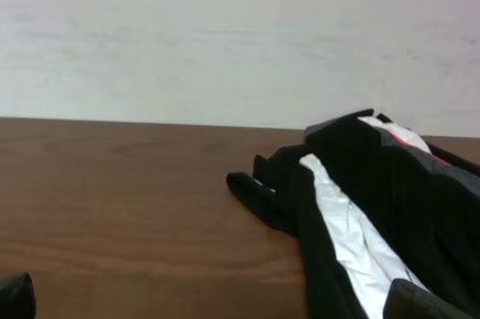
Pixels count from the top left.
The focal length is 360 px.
| fingertips to the clothes at [411, 220] along approach axis | 23.6 centimeters |
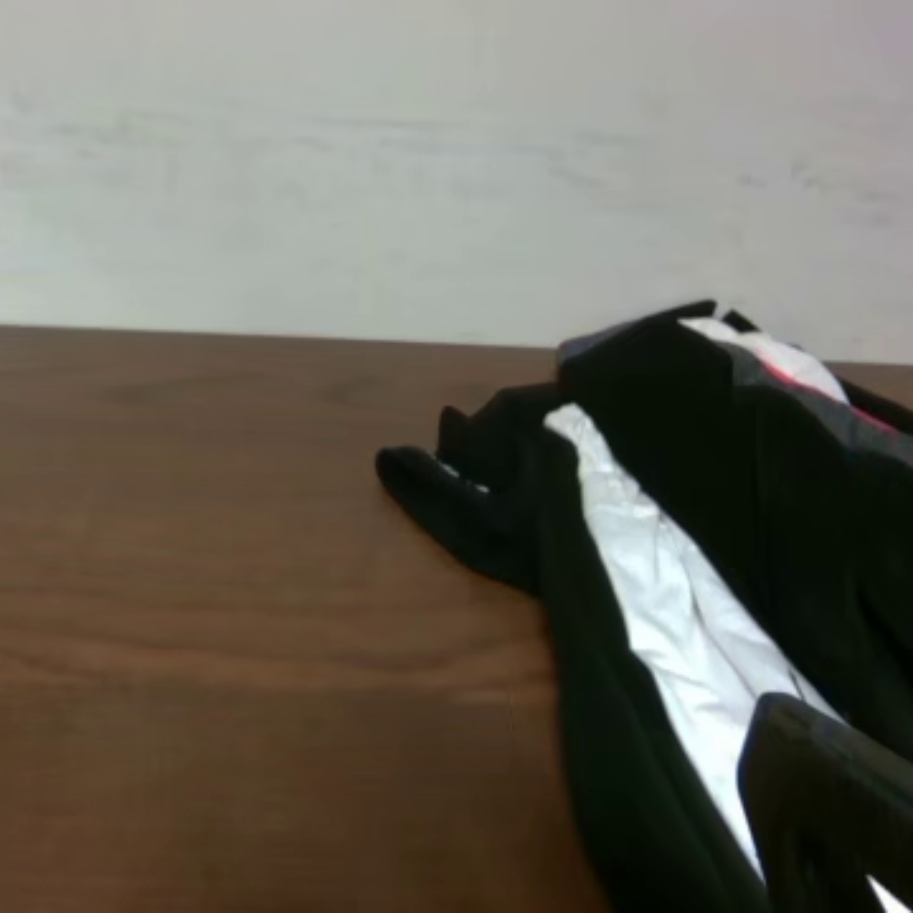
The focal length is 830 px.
| fingertips to the clothes at [805, 508] along approach axis | 26.6 centimeters |
